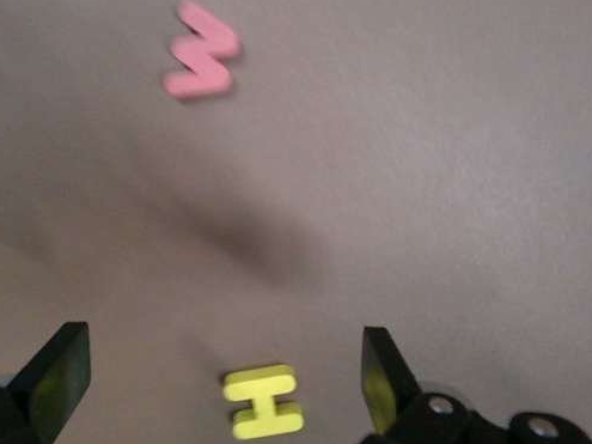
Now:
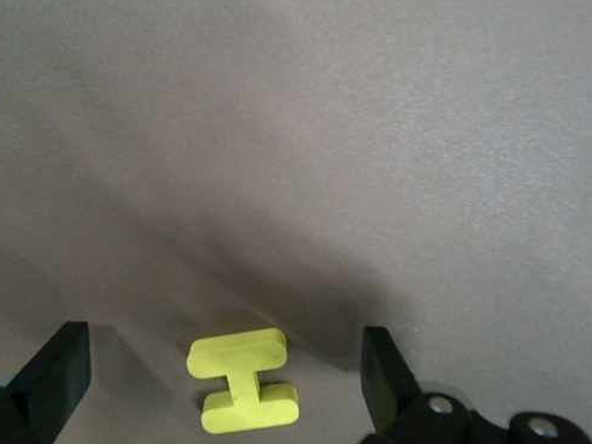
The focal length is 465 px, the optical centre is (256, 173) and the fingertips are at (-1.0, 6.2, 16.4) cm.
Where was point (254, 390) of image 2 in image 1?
[271, 408]
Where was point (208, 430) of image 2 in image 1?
[238, 437]
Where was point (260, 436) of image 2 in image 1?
[276, 440]
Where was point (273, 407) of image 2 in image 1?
[284, 419]
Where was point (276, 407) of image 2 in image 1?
[287, 419]
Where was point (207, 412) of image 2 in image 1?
[237, 424]
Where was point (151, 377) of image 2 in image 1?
[194, 400]
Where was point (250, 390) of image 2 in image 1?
[268, 408]
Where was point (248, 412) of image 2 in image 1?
[267, 423]
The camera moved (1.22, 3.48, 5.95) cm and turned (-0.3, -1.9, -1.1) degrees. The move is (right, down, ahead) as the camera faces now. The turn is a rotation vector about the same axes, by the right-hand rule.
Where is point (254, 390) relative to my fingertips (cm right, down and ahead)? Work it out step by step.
In image 1: (271, 408)
Lens distortion: small
Without the rotation = (271, 408) rotated by (0.3, 1.9, 1.1) degrees = (282, 406)
Shift in x = 282 − 254 = 28 px
Pixels from centre = 282 − 256 = 26 px
Depth = (focal length × move right − pixels from centre × move ahead) / shift = (465 × 1.22 − 26 × 5.95) / 28 = (567.3 − 154.7) / 28 = 412.6 / 28 = 14.7 cm
Right of the camera = (x − centre x) × depth / focal length = (254 − 256) × 14.7 / 465 = -0.1 cm
Down from the camera = (y − centre y) × depth / focal length = (390 − 173) × 14.7 / 465 = 6.9 cm
Offset = (right, down, depth) − fingertips = (-0.1, 6.9, 14.7) − (-1.0, 6.2, 16.4) = (0.9, 0.7, -1.7) cm
Would the fingertips close on that exact spot? yes
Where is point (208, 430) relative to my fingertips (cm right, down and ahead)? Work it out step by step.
In image 1: (238, 437)
Lens distortion: small
Without the rotation = (238, 437) rotated by (0.3, 1.9, 1.1) degrees = (248, 433)
Shift in x = 248 − 208 = 40 px
Pixels from centre = 248 − 256 = -8 px
Depth = (focal length × move right − pixels from centre × move ahead) / shift = (465 × 1.22 − (-8) × 5.95) / 40 = (567.3 − (-47.6)) / 40 = 614.9 / 40 = 15.4 cm
Right of the camera = (x − centre x) × depth / focal length = (208 − 256) × 15.4 / 465 = -1.6 cm
Down from the camera = (y − centre y) × depth / focal length = (430 − 173) × 15.4 / 465 = 8.5 cm
Offset = (right, down, depth) − fingertips = (-1.6, 8.5, 15.4) − (-1.0, 6.2, 16.4) = (-0.6, 2.3, -1.0) cm
Would the fingertips close on that exact spot? no
